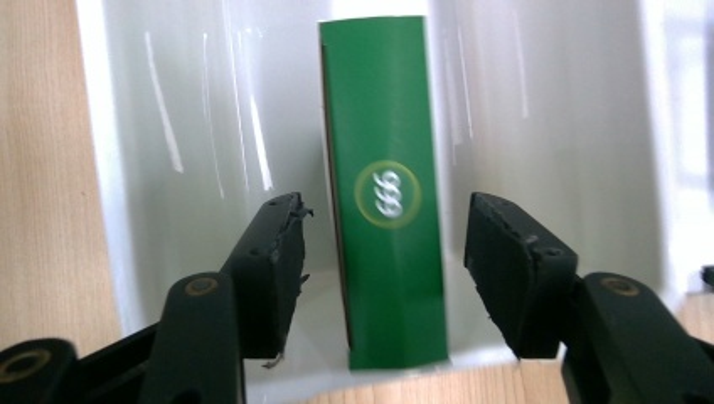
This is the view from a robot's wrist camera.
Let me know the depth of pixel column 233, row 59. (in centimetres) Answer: Measured from the camera, pixel column 233, row 59 is 23 centimetres away.
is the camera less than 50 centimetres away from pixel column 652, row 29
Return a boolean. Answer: True
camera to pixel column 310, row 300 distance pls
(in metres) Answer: Along the camera's viewing axis, pixel column 310, row 300 is 0.24 metres out.
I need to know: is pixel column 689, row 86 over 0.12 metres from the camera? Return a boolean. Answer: True
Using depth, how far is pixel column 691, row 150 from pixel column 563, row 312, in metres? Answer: Straight-line distance, pixel column 691, row 150 to pixel column 563, row 312: 0.23 metres.
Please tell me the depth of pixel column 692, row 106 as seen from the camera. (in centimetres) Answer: The distance from the camera to pixel column 692, row 106 is 23 centimetres.
